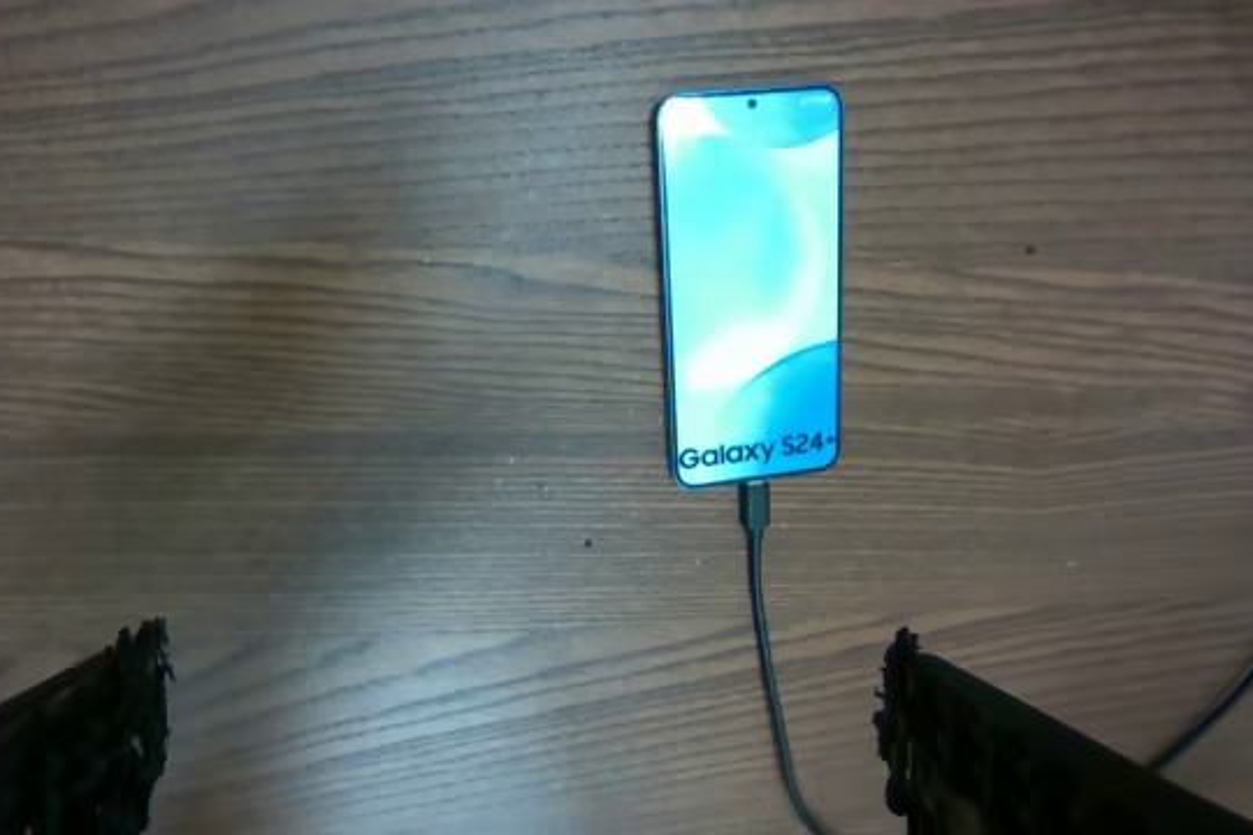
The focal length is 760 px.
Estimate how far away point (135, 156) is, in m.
0.269
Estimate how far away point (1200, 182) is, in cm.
33.2
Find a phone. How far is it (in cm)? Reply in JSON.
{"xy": [748, 140], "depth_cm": 29.0}
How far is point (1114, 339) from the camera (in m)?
0.345
